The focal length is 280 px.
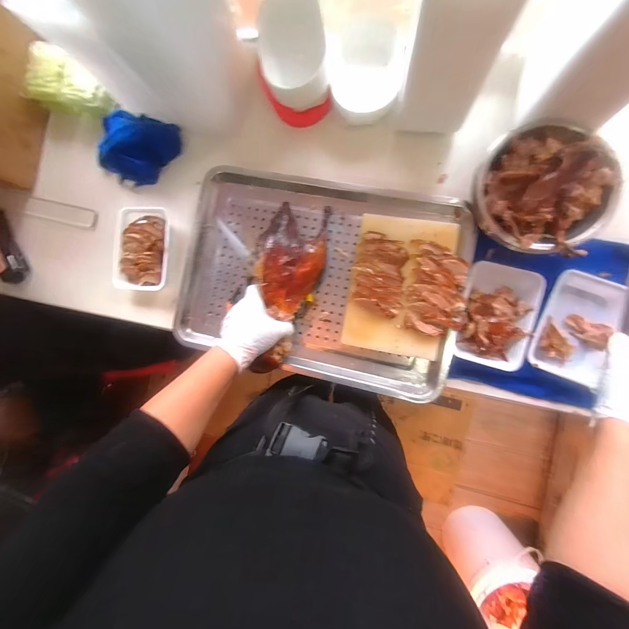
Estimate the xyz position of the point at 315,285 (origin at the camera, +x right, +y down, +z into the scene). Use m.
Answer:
(0.003, -0.052, 0.506)

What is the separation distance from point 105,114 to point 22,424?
969 millimetres

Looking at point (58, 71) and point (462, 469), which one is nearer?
point (58, 71)

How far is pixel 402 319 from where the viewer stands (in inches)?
18.05

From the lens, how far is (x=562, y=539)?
1.000 ft

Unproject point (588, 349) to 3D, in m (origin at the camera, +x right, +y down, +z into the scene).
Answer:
(0.436, 0.056, 0.445)

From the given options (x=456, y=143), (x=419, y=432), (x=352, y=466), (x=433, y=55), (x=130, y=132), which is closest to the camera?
(x=352, y=466)

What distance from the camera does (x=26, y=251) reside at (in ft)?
2.018

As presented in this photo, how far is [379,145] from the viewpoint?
1.770ft

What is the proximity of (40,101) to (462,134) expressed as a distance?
34.62 inches

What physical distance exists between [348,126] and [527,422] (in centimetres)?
133.5

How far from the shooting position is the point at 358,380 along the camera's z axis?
49.2 cm

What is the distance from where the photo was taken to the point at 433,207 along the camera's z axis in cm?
46.5

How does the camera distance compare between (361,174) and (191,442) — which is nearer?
(191,442)

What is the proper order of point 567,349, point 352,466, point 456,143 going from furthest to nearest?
1. point 456,143
2. point 567,349
3. point 352,466

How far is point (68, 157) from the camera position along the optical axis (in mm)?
601

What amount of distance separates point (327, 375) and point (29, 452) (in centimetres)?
105.9

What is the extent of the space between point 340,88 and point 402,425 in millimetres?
1172

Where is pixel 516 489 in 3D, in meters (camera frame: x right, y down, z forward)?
(0.843, 0.731, 1.167)

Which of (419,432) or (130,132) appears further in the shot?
(419,432)

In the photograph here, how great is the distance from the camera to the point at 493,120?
22.01 inches

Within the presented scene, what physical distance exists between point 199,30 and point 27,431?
1.189 meters

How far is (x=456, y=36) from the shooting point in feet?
1.101
